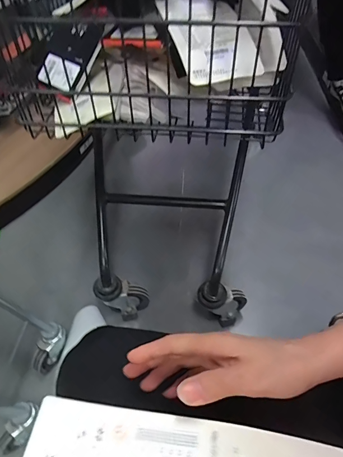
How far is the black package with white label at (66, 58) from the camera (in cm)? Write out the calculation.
Edge pixels: (89, 23), (65, 93)
True span ≈ 10.6 cm
Span in pixels = √((89 - 65)² + (93 - 23)²) = 74 px
Focal length ≈ 350 px
Distance from the camera = focal length × true span / span in pixels = 350 × 10.6 / 74 = 50.1 cm
